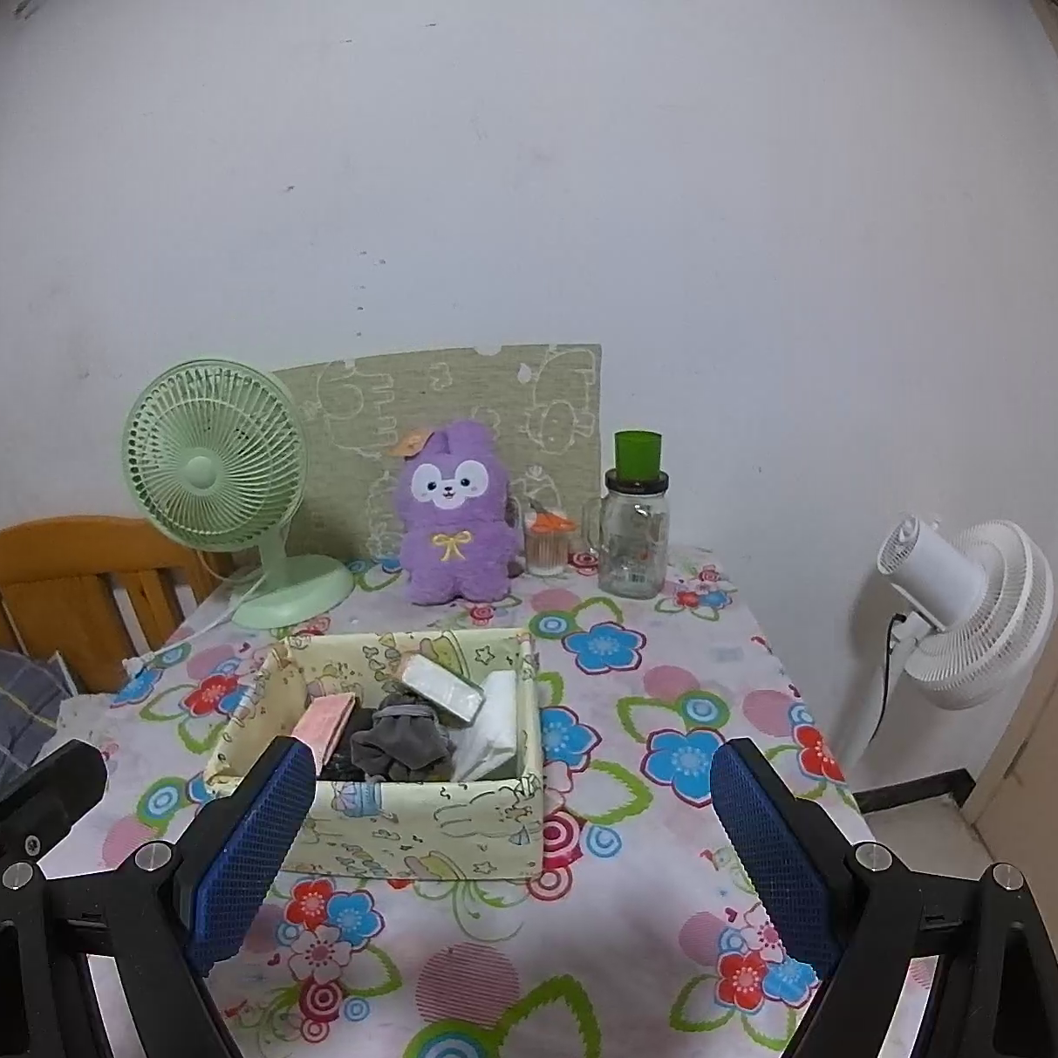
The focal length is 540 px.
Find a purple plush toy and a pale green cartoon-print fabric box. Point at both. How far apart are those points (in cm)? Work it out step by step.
Purple plush toy: at (460, 544), depth ≈ 60.6 cm
Pale green cartoon-print fabric box: at (483, 831), depth ≈ 27.4 cm
Gap across the image ≈ 19.2 cm
Depth gap = 60.6 - 27.4 = 33.2 cm
Straight-line distance = sqrt(gap across the image^2 + depth gap^2) = sqrt(19.2^2 + 33.2^2) = 38.4 cm
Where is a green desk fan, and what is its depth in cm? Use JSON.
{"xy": [212, 438], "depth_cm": 45.5}
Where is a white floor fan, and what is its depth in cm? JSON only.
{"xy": [953, 579], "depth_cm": 53.5}
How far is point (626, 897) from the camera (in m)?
0.29
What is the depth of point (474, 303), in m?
0.59
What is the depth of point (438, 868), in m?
0.29
